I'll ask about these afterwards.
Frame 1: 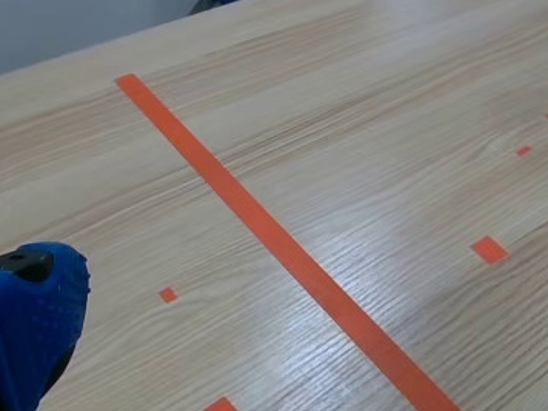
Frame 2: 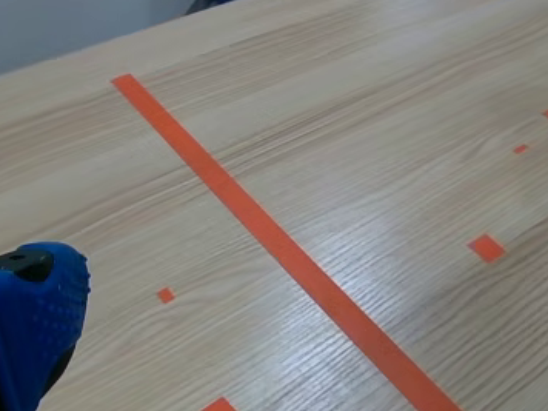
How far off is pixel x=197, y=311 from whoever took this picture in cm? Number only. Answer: 37.1
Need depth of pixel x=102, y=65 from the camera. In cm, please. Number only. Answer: 55.2
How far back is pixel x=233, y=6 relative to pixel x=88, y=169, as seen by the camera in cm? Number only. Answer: 17.1
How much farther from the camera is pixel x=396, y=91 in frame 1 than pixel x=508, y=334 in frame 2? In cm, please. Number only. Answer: 17.4
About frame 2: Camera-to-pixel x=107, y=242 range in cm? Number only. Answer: 40.8
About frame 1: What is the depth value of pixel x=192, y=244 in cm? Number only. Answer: 41.0
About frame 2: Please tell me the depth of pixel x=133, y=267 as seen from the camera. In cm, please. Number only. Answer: 39.5
